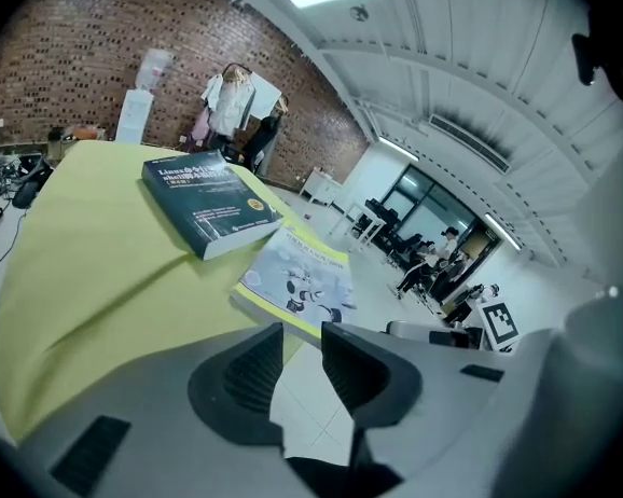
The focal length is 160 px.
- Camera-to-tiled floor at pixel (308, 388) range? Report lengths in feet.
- 2.8 ft
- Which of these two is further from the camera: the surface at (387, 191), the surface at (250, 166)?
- the surface at (387, 191)
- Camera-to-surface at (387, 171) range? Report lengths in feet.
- 14.7 ft
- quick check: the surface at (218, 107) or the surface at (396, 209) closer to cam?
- the surface at (218, 107)
